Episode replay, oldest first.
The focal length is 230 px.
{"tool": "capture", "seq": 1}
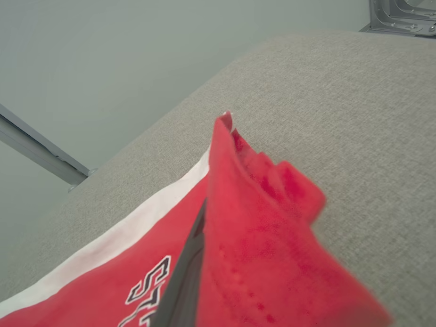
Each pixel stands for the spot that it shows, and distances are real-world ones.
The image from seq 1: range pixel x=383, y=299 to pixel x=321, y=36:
10.2 in.
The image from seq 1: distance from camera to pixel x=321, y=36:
10.0 in.
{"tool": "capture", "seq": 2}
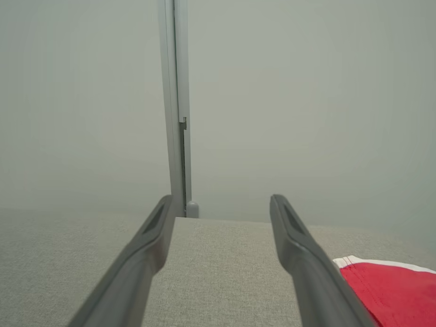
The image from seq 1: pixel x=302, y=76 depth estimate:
8.5 in.
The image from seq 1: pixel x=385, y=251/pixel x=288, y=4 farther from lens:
Pixel x=288, y=4.
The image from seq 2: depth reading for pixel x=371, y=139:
24.3 in.
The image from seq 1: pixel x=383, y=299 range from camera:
3.3 in.
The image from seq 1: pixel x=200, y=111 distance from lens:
10.6 in.
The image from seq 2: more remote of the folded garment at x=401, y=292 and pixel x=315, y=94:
Pixel x=315, y=94.
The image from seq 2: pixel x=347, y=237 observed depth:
14.8 in.
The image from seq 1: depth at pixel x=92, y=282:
4.9 in.
